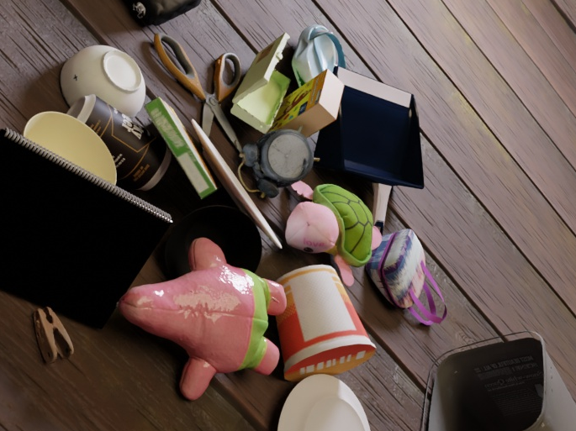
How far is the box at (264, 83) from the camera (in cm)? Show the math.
Edge pixels: (287, 33), (247, 124)
Physical size ≈ 15.5 cm
Apparent size = √((287 − 247)² + (124 − 33)²) = 99 px
Focal length ≈ 770 px
Depth = focal length × physical size ÷ apparent size = 770 × 15.5 ÷ 99 = 120.6 cm
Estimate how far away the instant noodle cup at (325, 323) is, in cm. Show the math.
Edge pixels: (326, 265), (327, 374)
Physical size ≈ 14.7 cm
Apparent size = √((327 − 326)² + (374 − 265)²) = 109 px
Depth = focal length × physical size ÷ apparent size = 770 × 14.7 ÷ 109 = 103.8 cm
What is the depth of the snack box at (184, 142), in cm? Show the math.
Edge pixels: (152, 99), (212, 193)
Physical size ≈ 14.4 cm
Apparent size = √((212 − 152)² + (193 − 99)²) = 112 px
Depth = focal length × physical size ÷ apparent size = 770 × 14.4 ÷ 112 = 99.0 cm
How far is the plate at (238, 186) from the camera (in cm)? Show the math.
Edge pixels: (190, 124), (282, 249)
Physical size ≈ 20.7 cm
Apparent size = √((282 − 190)² + (249 − 124)²) = 155 px
Depth = focal length × physical size ÷ apparent size = 770 × 20.7 ÷ 155 = 102.8 cm
